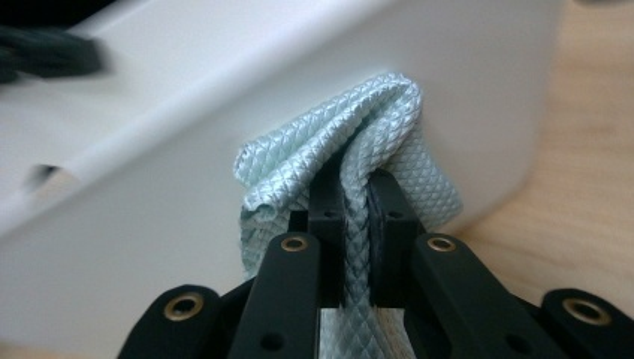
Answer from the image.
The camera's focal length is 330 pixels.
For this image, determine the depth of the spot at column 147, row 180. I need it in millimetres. 98 millimetres
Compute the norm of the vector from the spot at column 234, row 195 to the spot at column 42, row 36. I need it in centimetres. 20.8 centimetres
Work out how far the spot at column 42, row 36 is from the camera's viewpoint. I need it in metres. 0.207 metres
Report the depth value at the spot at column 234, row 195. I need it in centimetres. 10.0 centimetres
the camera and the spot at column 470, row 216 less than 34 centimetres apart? Yep
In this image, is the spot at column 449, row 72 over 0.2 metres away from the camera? Nope
